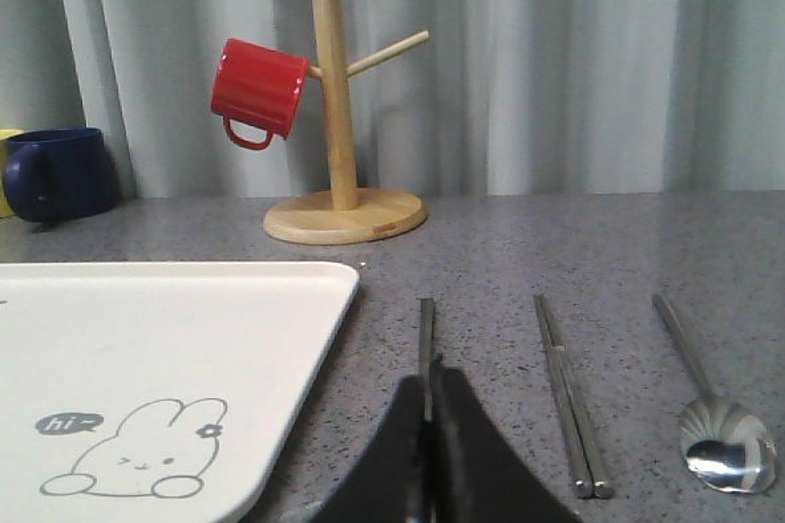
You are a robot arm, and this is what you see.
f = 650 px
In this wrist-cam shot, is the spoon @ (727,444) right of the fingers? Yep
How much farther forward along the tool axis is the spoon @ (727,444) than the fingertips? 5.3in
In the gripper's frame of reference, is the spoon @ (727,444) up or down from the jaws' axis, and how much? 4.2in down
